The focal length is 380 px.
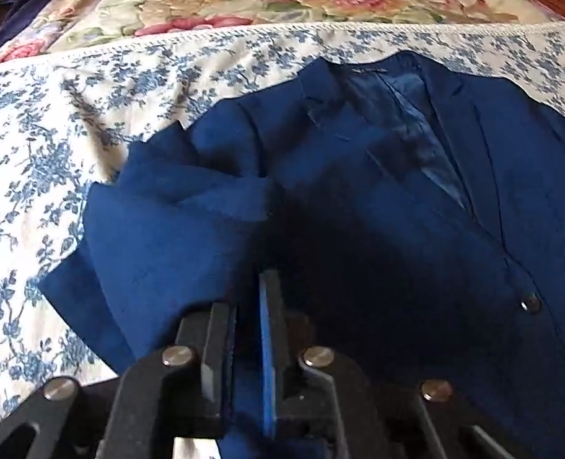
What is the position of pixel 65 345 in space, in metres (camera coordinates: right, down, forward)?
(-0.150, 0.087, 0.229)

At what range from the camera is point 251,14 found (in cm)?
60.7

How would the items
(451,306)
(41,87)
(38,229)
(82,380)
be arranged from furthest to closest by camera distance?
1. (41,87)
2. (38,229)
3. (451,306)
4. (82,380)

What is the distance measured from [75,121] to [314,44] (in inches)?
14.08

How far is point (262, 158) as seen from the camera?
0.335m

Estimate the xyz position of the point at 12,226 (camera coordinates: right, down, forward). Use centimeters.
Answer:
(-24.6, 0.4, 28.5)

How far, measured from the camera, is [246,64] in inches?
18.65

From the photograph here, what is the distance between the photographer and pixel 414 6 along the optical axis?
69.0cm

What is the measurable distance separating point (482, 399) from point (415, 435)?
0.184 meters

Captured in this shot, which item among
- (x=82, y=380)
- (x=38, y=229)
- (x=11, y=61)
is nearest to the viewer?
(x=82, y=380)

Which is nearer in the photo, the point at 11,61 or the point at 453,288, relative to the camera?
the point at 453,288

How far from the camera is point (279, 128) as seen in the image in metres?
0.366

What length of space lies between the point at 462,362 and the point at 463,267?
8.2cm

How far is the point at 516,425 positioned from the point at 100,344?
28.0cm

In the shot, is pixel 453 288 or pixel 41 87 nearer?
pixel 453 288

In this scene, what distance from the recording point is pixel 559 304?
9.95 inches

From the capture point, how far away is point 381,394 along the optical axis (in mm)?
76

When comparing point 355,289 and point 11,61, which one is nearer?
point 355,289

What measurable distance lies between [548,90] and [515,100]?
154 millimetres

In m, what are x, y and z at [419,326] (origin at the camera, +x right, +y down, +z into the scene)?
(0.095, 0.069, 0.246)

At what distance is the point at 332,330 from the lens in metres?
0.246

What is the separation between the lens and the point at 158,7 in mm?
635

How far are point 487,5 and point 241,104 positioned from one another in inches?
29.97
